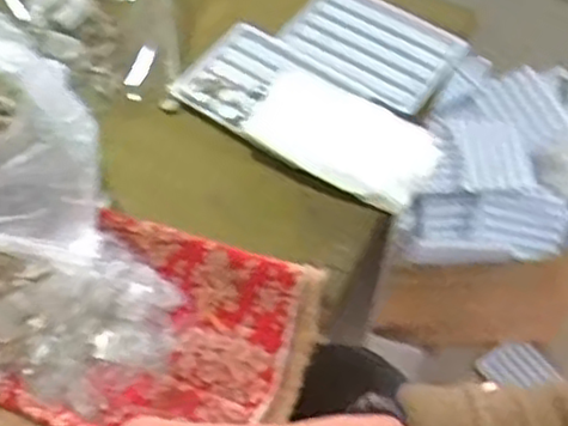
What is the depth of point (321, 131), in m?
0.61
